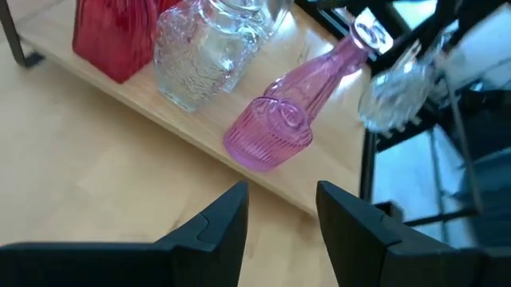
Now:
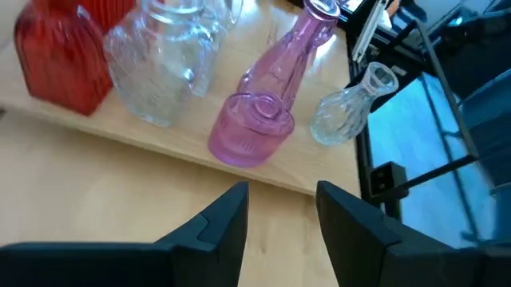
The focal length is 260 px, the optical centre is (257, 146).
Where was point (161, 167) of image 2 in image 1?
[173, 149]
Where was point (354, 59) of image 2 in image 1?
hidden
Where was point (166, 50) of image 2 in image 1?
[212, 38]
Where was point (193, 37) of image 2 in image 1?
[239, 34]
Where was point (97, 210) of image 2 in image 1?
[103, 174]
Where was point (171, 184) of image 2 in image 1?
[178, 168]
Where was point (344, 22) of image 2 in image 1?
[372, 61]
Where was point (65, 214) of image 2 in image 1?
[72, 171]
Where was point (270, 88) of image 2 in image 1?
[295, 100]
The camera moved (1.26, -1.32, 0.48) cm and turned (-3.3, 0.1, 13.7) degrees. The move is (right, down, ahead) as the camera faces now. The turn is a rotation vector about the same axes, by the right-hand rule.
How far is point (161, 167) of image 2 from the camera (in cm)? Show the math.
In image 1: (173, 149)
Lens distortion: small
Corrected for the turn = (173, 149) rotated by (3.3, -0.1, -13.7) degrees = (174, 154)
Disparity in x = 174 - 161 = 13 px
Pixels from centre = 174 - 257 = -83 px
Depth = (focal length * move right - pixels from centre * move ahead) / disparity = (260 * 1.26 - (-83) * 0.48) / 13 = (327.6 - (-39.84)) / 13 = 367.44 / 13 = 28.3 cm
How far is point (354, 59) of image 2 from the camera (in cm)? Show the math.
In image 1: hidden, so can't triangulate
Depth ≈ 58.0 cm
